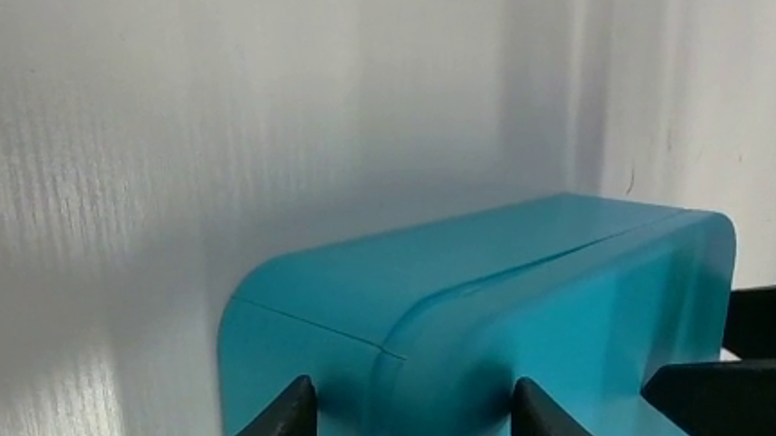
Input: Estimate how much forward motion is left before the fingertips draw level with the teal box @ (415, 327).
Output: approximately 0.6 centimeters
